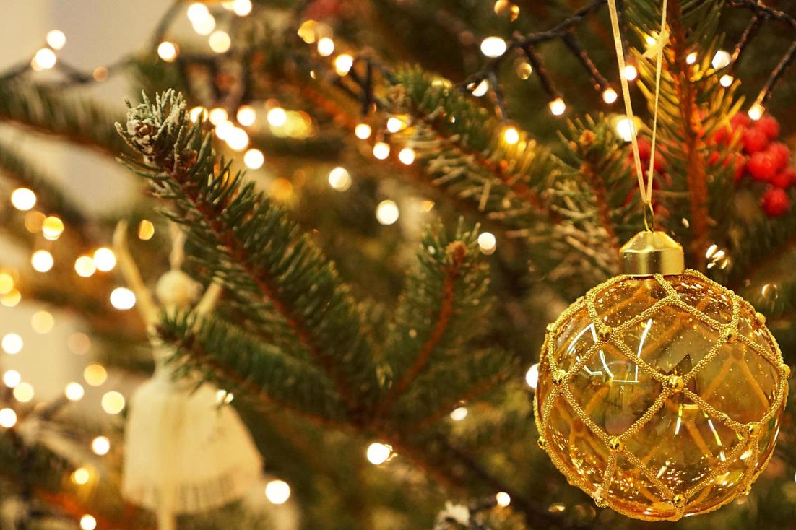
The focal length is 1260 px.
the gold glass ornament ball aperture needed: 8 centimeters.
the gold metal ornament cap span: 2 centimeters.
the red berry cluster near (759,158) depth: 47 centimeters.
